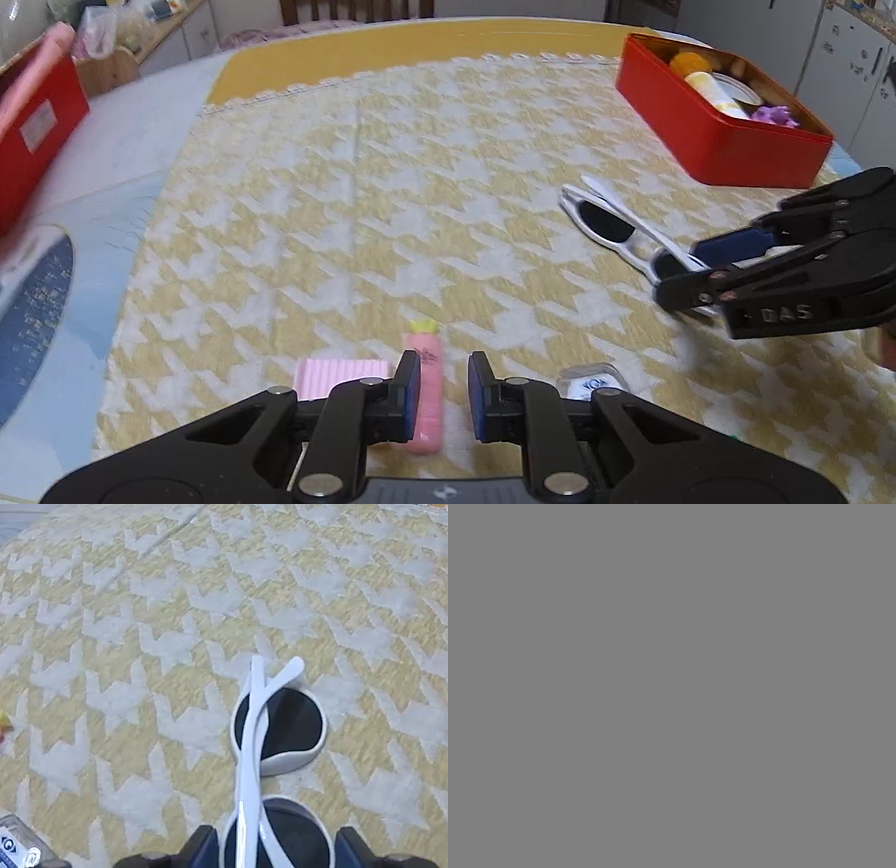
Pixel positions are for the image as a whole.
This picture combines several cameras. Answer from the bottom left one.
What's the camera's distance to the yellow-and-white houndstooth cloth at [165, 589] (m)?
Its depth is about 0.289 m.

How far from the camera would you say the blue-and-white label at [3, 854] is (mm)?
Approximately 156 mm.

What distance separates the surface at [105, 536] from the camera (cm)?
I'd estimate 34.6 cm.

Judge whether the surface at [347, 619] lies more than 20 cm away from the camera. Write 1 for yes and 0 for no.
1

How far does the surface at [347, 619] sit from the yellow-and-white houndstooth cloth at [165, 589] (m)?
Looks like 0.117 m.

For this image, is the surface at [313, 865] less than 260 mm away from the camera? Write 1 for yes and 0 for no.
1

